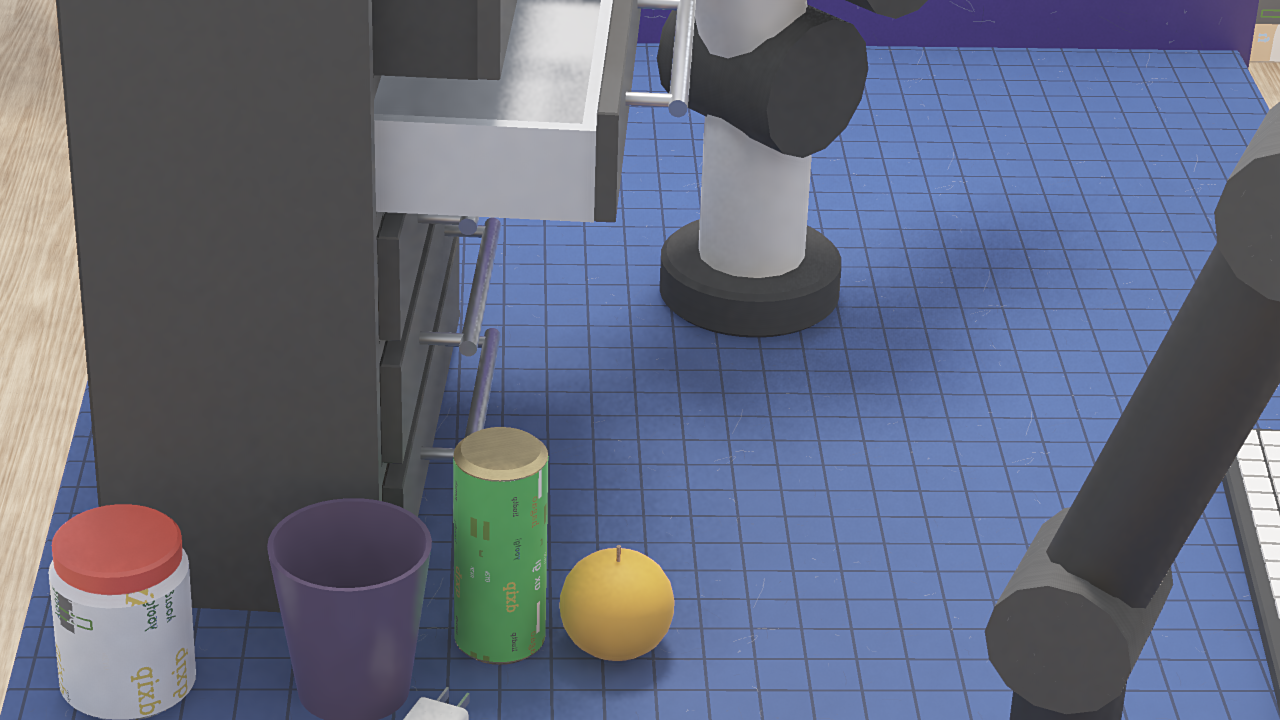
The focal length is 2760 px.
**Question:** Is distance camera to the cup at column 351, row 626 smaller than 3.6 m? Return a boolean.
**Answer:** true

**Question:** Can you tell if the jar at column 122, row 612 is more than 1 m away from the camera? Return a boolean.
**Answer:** true

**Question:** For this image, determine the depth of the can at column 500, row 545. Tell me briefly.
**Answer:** 1.55 m or so.

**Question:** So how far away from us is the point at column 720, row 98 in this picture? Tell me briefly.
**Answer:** I'd estimate 1.86 m.

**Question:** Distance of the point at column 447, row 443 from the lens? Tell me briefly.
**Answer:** I'd estimate 1.80 m.

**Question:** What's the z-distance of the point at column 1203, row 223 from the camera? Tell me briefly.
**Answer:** 2.10 m from the camera.

